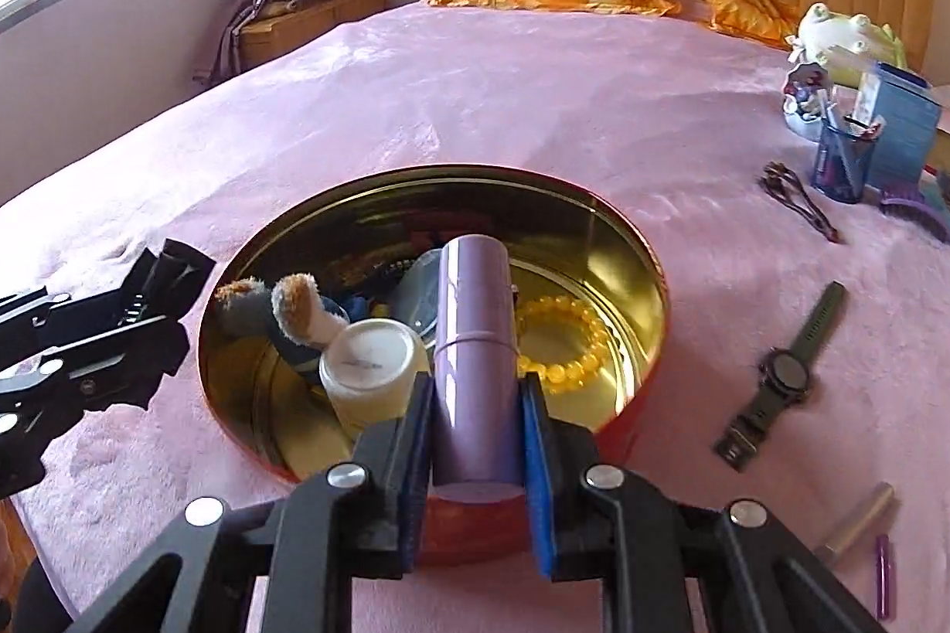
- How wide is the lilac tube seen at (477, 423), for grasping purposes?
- 2 centimetres.
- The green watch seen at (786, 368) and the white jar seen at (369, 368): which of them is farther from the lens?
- The green watch.
